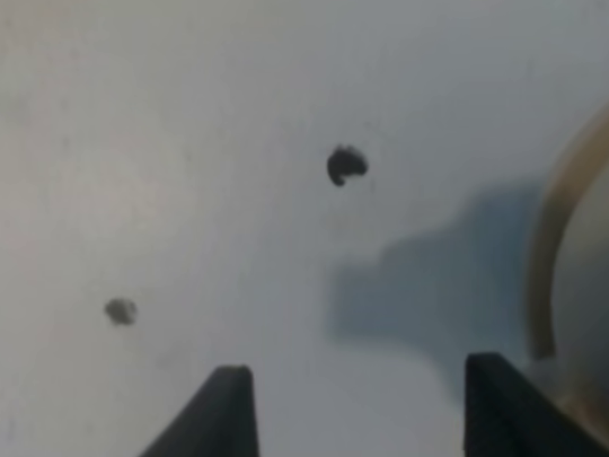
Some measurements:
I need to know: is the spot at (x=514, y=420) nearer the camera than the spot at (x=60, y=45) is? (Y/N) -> Y.
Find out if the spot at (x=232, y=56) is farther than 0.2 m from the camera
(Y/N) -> N.
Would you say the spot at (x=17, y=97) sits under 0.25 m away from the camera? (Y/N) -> Y.
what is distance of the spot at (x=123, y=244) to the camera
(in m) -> 0.184 m.
